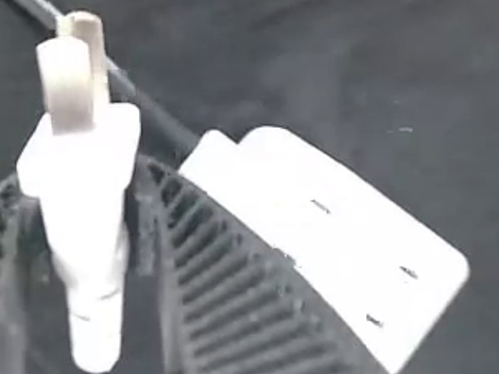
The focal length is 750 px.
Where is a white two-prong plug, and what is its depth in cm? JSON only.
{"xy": [80, 187], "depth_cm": 11.4}
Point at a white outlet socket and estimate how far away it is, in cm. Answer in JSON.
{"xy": [339, 237], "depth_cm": 14.6}
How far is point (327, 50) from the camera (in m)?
0.168
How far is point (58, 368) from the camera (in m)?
0.160
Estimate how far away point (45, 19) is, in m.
0.166
